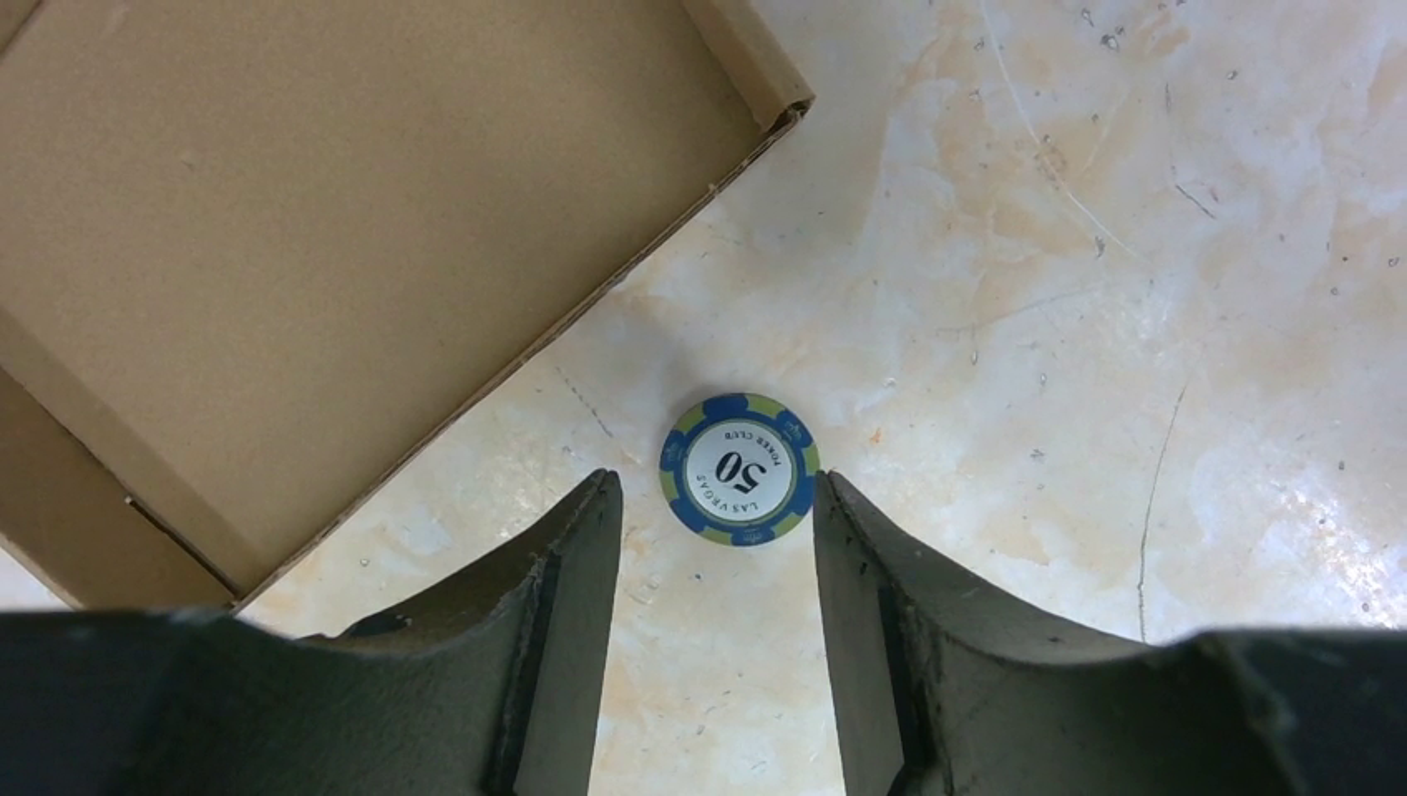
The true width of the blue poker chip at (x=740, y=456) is 0.040 metres.
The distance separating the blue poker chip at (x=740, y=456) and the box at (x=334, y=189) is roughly 0.116 metres.
